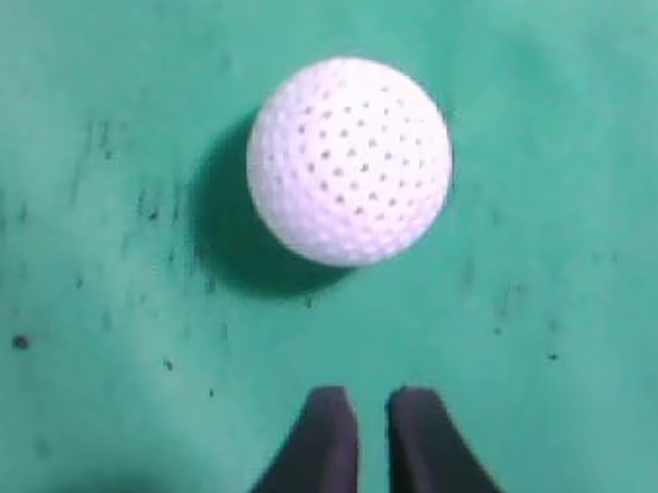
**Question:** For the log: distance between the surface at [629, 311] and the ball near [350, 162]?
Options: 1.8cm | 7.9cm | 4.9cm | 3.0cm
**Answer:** 7.9cm

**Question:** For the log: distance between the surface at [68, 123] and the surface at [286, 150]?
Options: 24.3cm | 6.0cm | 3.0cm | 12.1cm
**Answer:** 6.0cm

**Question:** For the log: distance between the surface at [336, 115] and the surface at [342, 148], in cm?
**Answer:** 0.6cm

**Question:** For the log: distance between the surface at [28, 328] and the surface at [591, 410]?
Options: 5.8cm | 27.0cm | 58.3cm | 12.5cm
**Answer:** 12.5cm

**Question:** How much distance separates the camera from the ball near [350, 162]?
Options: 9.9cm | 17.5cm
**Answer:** 17.5cm

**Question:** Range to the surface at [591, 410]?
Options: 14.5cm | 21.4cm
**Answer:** 21.4cm

